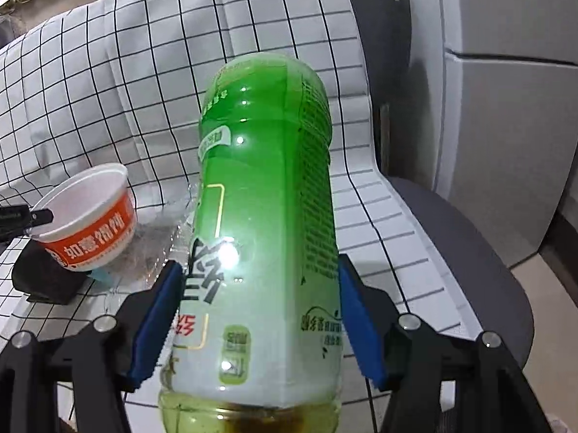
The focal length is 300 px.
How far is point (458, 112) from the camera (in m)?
0.37
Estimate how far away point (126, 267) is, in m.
0.31
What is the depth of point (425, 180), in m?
0.52
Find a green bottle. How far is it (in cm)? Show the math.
Position in the image: (266, 214)
Edge pixels: (186, 272), (339, 278)
Span in the image = √((339 - 186)² + (278 - 272)²) = 153 px
True span ≈ 5.2 cm
Depth = focal length × true span / span in the image = 300 × 5.2 / 153 = 10.2 cm
